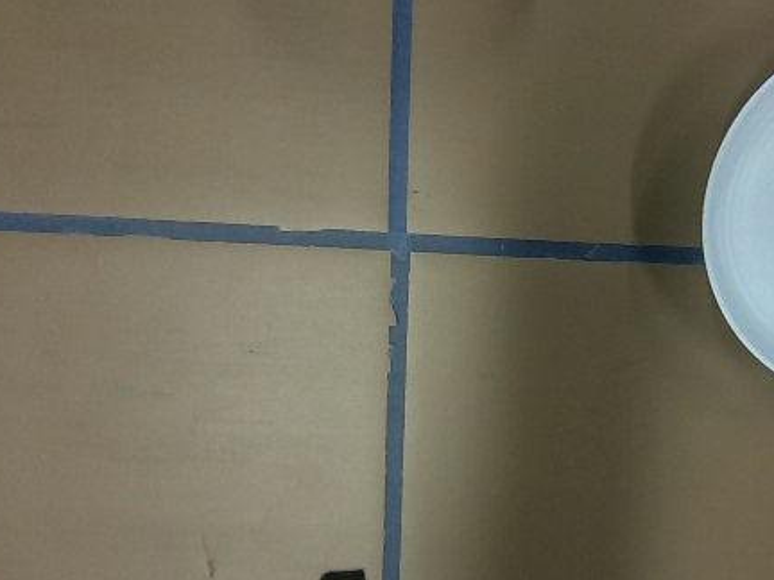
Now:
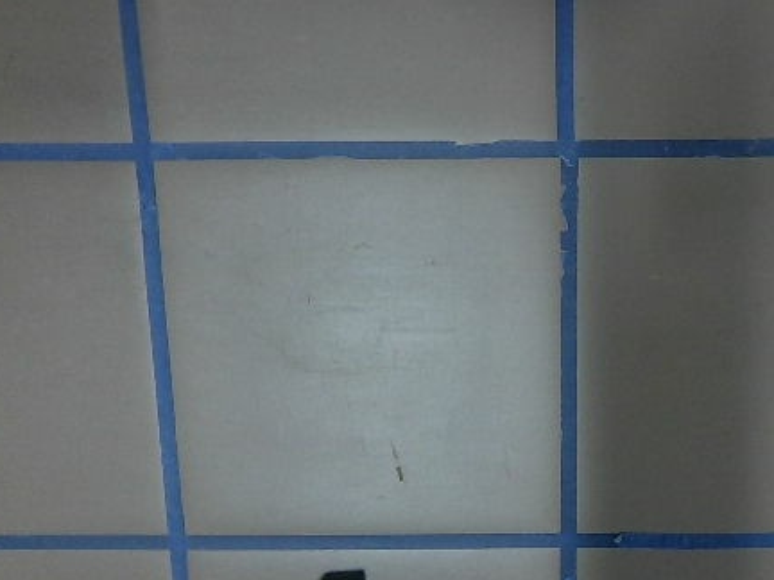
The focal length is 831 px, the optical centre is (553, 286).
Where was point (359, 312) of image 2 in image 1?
[170, 399]
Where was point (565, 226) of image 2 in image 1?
[394, 321]
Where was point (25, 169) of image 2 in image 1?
out of view
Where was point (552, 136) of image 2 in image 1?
[383, 228]
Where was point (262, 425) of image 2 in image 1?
[62, 512]
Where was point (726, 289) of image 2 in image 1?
[560, 393]
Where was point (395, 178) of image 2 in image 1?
[213, 261]
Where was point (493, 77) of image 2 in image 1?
[322, 164]
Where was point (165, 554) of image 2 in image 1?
out of view
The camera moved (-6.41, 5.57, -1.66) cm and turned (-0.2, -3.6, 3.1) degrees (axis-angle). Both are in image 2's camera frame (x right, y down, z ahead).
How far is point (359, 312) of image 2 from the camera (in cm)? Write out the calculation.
In image 1: (170, 399)
Lens distortion: small
With the camera's turn undone = (170, 399) rotated by (0.2, 3.6, -3.1) degrees = (238, 412)
Shift in x = 238 - 359 = -121 px
Pixels from centre = 238 - 553 = -315 px
Depth = (focal length * move right - pixels from centre * move ahead) / shift = (831 * (-6.41) - (-315) * (-1.66)) / (-121) = (-5326.71 - 522.9) / (-121) = -5849.61 / (-121) = 48.3 cm
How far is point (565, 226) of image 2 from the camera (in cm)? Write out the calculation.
In image 1: (394, 321)
Lens distortion: small
With the camera's turn undone = (394, 321) rotated by (0.2, 3.6, -3.1) degrees = (450, 325)
Shift in x = 450 - 565 = -115 px
Pixels from centre = 450 - 553 = -103 px
Depth = (focal length * move right - pixels from centre * move ahead) / shift = (831 * (-6.41) - (-103) * (-1.66)) / (-115) = (-5326.71 - 170.98) / (-115) = -5497.69 / (-115) = 47.8 cm
